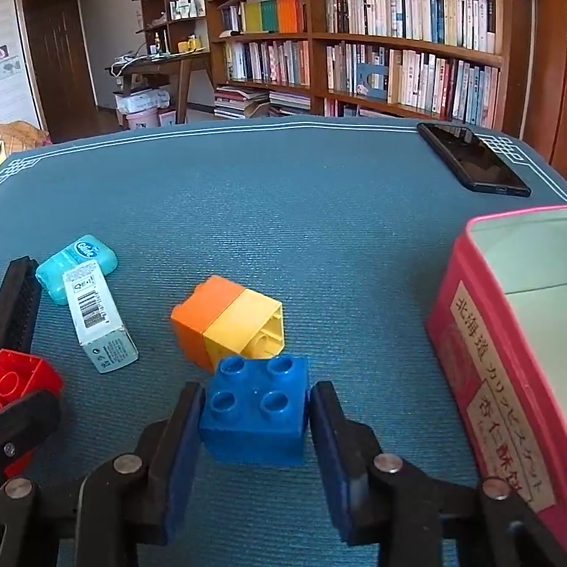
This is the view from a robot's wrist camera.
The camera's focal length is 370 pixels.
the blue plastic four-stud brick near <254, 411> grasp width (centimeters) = 2.9
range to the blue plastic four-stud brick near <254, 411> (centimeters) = 10.4
